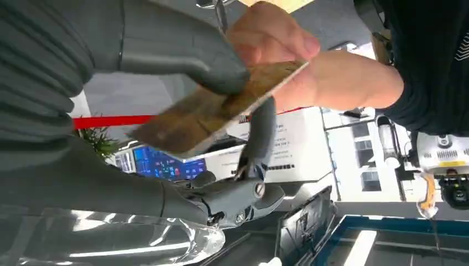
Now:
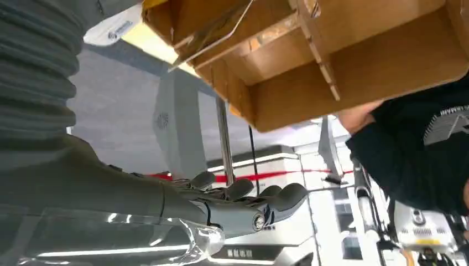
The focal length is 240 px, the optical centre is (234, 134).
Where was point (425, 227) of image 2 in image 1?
[451, 149]
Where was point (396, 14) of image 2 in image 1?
out of view
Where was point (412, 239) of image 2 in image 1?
[435, 162]
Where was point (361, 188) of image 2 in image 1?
[382, 116]
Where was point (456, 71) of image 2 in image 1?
out of view
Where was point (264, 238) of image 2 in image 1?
[284, 176]
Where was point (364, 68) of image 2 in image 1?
out of view
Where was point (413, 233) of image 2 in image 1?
[437, 156]
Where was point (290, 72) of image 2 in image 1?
out of view
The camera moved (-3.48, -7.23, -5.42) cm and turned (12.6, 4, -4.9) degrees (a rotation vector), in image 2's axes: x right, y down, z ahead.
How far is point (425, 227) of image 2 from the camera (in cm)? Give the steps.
Same point in image 1: (451, 149)
Lens distortion: small
With the camera's turn undone = (451, 149) rotated by (-12.6, -4, 4.9) degrees = (427, 219)
Parallax in y = 219 - 227 = -8 px, too small to triangulate
Estimated depth ~ 141.0 cm
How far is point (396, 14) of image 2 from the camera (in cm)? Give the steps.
Same point in image 1: out of view, so can't triangulate
Estimated depth ~ 20.9 cm
